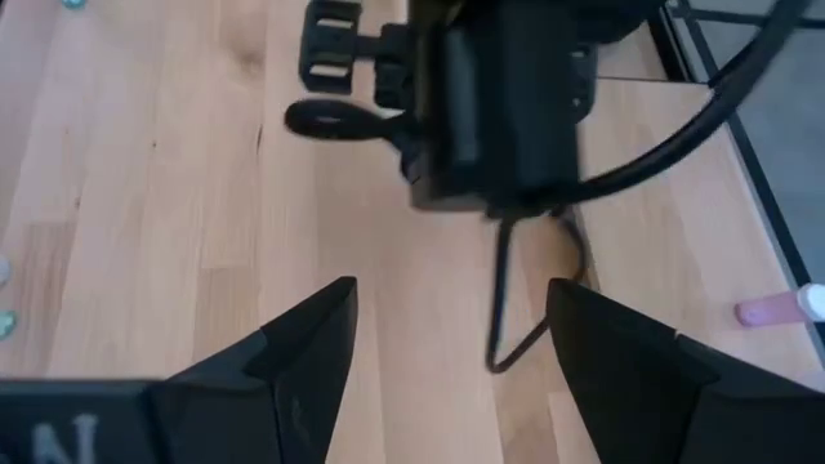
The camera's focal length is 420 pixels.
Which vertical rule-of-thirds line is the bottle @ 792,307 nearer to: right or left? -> right
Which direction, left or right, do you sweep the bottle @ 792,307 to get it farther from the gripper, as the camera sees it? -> right
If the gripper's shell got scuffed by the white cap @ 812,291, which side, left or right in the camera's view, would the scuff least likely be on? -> left
